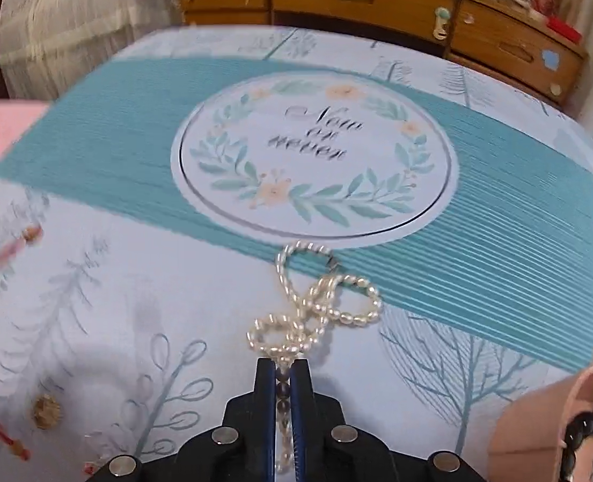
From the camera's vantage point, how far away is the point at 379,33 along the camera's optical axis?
2.399 feet

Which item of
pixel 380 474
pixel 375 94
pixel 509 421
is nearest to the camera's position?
pixel 380 474

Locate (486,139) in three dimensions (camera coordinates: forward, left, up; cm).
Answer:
(23.9, -16.1, 9.2)

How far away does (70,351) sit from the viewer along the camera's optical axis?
0.434 ft

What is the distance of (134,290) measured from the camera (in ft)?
0.504

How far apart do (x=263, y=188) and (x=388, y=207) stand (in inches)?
2.92

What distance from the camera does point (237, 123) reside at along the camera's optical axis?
237mm

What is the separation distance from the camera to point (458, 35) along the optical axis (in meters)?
0.631

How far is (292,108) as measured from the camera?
249 mm

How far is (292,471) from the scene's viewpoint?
10.6 centimetres

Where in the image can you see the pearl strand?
(308, 302)

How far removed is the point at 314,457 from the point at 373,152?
193 millimetres

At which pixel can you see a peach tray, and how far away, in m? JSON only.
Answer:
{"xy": [528, 437], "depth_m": 0.085}

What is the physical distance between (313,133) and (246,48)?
200 millimetres

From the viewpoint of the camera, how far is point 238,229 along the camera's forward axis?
0.576ft

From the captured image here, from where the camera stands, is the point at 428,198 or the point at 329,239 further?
the point at 428,198

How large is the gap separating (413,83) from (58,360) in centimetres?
36.2

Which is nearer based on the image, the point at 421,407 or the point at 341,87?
the point at 421,407

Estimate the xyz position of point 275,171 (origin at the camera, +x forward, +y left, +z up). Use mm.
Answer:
(203, 13, 44)
